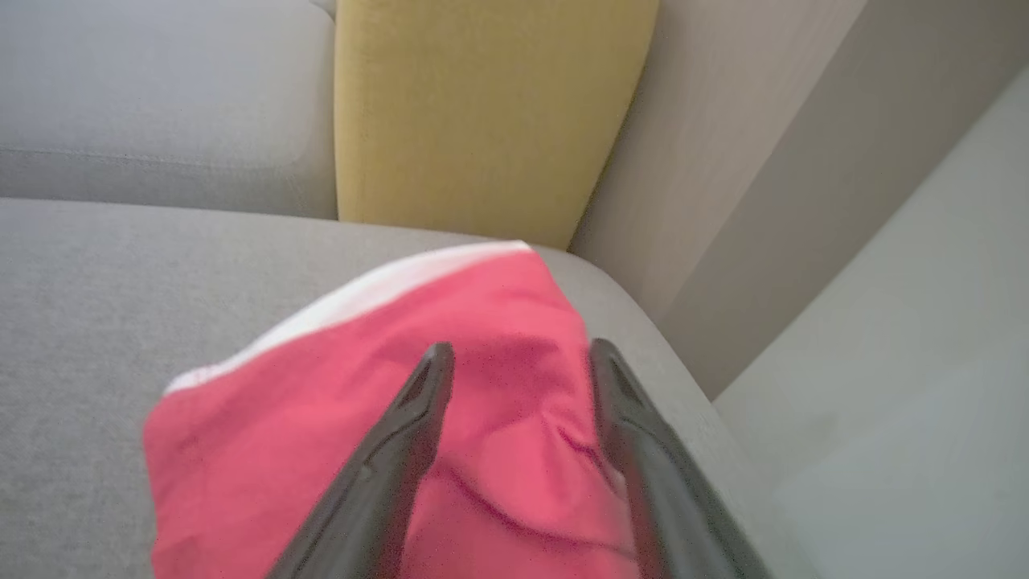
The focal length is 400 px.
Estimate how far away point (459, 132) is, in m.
0.40
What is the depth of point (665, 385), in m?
0.31
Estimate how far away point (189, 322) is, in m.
0.22
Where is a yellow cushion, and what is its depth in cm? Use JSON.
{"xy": [482, 112], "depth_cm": 39.0}
